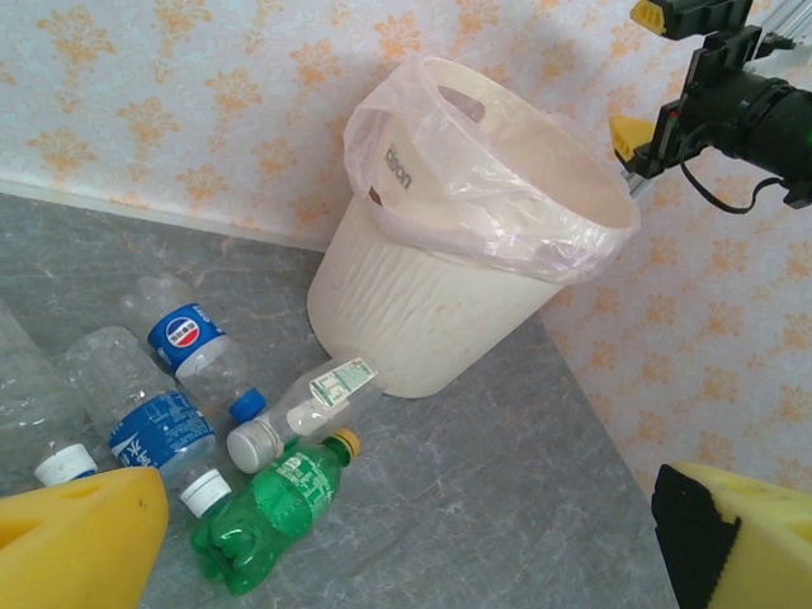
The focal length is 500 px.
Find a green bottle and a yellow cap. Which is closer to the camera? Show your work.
Green bottle: pixel (249, 529), depth ≈ 35.0 cm
Yellow cap: pixel (343, 434), depth ≈ 46.3 cm
Depths: 35.0 < 46.3
Closer: green bottle
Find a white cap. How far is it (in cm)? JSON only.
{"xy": [71, 462], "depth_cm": 33.0}
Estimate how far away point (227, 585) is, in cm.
34.4
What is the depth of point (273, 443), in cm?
41.9
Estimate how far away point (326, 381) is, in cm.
47.0
